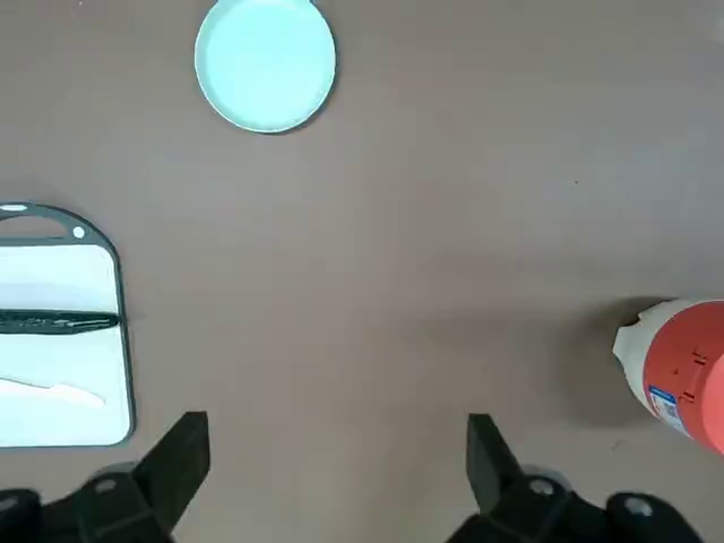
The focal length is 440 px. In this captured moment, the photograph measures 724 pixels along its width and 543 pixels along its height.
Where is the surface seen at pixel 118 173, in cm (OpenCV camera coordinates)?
(-34.5, -14.6, 61.2)

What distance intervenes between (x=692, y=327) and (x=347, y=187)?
0.455m

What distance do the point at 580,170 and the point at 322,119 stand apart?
0.362 m

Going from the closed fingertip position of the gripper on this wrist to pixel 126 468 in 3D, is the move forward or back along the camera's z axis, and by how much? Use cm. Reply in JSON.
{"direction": "back", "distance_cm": 4.5}

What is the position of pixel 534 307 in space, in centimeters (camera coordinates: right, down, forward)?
(24.5, 4.2, 63.0)

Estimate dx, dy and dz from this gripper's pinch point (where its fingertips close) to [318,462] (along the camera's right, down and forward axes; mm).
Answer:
(-61, 231, 511)

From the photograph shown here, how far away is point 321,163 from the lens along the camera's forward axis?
0.606 meters

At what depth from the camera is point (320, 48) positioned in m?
0.579

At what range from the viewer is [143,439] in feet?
2.189

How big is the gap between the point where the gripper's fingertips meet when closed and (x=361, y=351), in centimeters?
48.9

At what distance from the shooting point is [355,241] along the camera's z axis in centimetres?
62.0

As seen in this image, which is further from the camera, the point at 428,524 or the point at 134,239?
the point at 428,524

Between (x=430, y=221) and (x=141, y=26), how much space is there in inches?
18.52

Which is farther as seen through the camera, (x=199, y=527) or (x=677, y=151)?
(x=199, y=527)

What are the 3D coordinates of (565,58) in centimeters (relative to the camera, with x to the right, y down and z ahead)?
(26.9, -29.4, 58.2)

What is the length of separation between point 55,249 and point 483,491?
0.699 metres

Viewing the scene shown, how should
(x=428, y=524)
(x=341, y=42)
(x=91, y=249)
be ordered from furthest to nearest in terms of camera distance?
(x=428, y=524)
(x=91, y=249)
(x=341, y=42)

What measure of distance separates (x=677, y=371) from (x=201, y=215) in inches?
24.72

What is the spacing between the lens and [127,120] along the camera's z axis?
0.602 metres

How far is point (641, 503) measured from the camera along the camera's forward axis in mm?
88

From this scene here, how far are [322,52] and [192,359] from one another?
46.9 cm

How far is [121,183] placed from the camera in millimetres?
614

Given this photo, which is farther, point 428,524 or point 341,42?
point 428,524

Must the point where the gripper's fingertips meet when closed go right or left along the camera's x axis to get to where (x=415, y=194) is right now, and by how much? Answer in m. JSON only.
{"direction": "right", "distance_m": 0.080}

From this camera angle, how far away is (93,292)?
0.632m

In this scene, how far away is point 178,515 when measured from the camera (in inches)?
4.64

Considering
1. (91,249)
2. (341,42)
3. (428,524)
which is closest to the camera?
(341,42)
